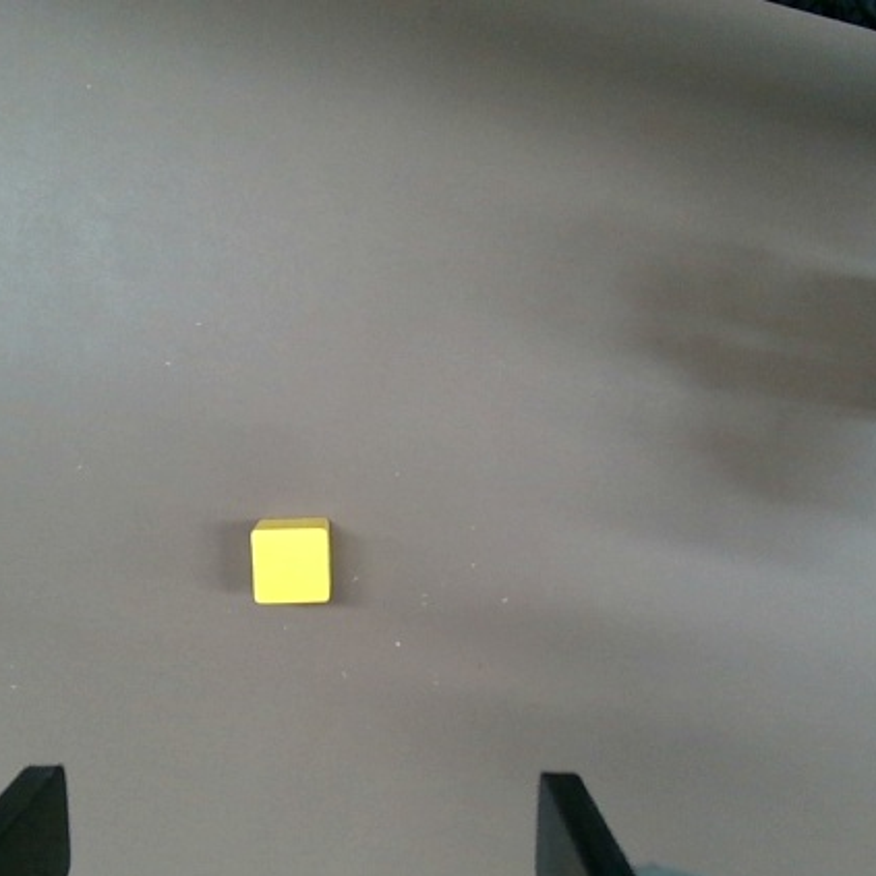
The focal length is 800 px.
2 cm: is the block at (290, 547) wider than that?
yes
